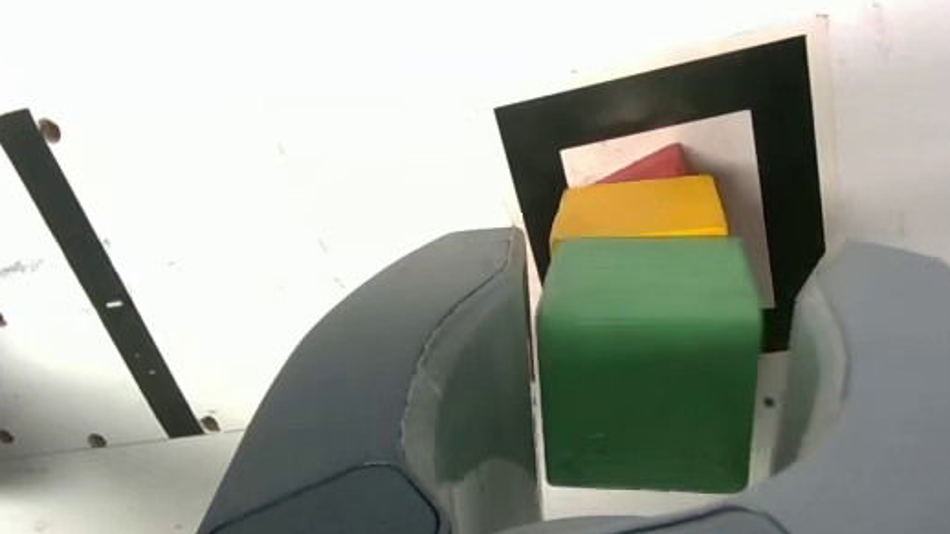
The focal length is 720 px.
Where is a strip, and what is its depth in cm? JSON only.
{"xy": [15, 127], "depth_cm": 26.9}
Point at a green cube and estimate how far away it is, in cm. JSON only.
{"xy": [646, 333], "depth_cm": 11.9}
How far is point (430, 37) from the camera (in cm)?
22.9
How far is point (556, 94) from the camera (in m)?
0.231
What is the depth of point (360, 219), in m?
0.262
